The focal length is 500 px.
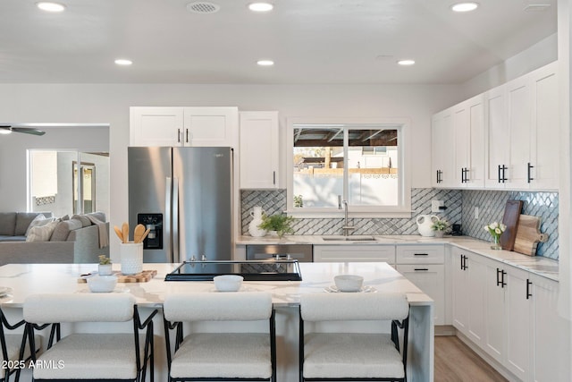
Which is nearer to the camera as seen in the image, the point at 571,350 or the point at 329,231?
the point at 571,350

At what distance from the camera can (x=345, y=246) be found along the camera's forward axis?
4.78 meters

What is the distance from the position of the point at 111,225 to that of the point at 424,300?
382cm

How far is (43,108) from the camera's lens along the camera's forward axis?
17.2 feet

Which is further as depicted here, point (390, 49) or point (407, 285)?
point (390, 49)

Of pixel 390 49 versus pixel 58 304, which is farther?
pixel 390 49

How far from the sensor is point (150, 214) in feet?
14.6

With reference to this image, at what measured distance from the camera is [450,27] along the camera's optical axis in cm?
337

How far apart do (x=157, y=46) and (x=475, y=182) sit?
2.81 metres

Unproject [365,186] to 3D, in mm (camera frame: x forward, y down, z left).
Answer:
(5578, -50, -890)

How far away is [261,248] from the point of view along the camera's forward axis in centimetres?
478

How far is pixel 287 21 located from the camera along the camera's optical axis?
325cm

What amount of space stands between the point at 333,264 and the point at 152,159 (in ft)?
6.64

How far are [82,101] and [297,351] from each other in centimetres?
390

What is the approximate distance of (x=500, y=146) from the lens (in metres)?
3.76

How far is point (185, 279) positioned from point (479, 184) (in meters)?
2.60

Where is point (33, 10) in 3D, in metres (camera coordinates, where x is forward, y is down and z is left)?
(3.04, -1.09, 1.53)

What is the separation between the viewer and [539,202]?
377cm

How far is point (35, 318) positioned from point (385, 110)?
13.5 ft

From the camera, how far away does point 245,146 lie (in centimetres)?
499

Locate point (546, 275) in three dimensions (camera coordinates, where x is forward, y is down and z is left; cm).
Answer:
(298, 50, -155)

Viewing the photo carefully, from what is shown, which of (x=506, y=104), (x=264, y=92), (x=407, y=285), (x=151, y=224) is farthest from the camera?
(x=264, y=92)

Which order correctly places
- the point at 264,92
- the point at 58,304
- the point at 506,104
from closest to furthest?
the point at 58,304 → the point at 506,104 → the point at 264,92
